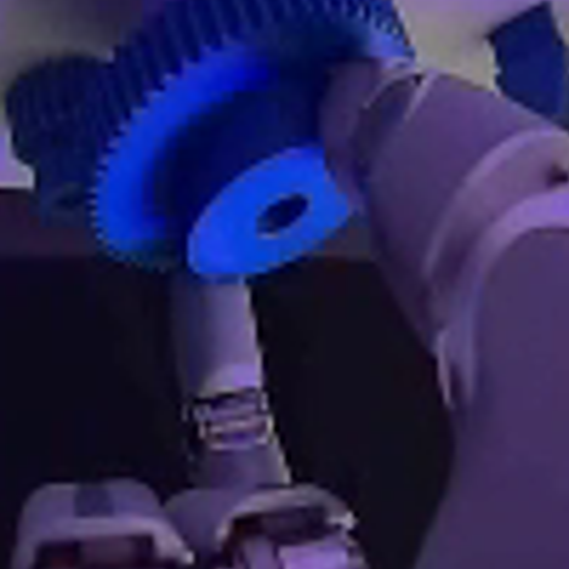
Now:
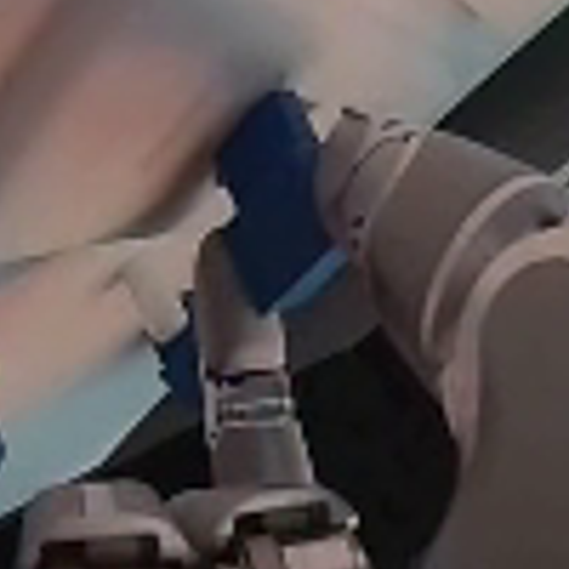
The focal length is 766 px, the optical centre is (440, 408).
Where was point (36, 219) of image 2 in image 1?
out of view
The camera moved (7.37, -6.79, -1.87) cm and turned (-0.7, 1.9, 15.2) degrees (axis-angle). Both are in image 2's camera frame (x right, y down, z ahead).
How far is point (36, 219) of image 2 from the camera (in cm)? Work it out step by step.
In image 1: out of view, so can't triangulate
Depth by eye ≈ 10.6 cm
